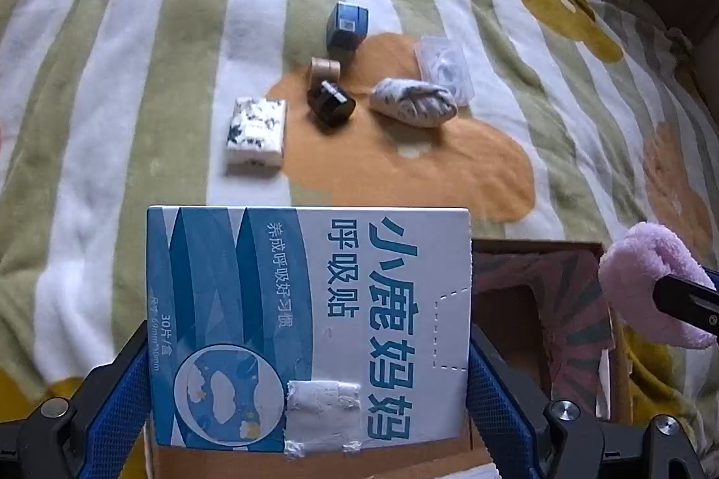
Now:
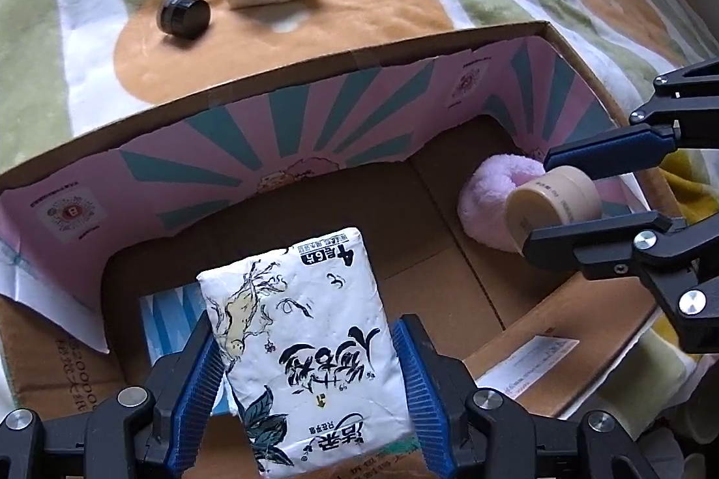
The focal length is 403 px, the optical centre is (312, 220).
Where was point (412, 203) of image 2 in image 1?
hidden
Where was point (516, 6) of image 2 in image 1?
[591, 196]
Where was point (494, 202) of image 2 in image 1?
hidden
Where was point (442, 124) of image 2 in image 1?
[493, 286]
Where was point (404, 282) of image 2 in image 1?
hidden
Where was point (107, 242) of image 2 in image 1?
hidden
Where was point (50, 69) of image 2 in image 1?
[201, 92]
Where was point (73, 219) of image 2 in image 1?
hidden
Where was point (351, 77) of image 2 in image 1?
hidden
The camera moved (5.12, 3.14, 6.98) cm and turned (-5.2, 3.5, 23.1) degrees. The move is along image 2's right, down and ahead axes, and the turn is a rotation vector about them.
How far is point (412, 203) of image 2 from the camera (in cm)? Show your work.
Same point in image 1: hidden, so can't triangulate
Depth by eye ~ 25.1 cm
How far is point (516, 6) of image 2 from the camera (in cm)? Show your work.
Same point in image 1: (591, 196)
Lens distortion: too large to triangulate
Depth by eye ~ 32.0 cm
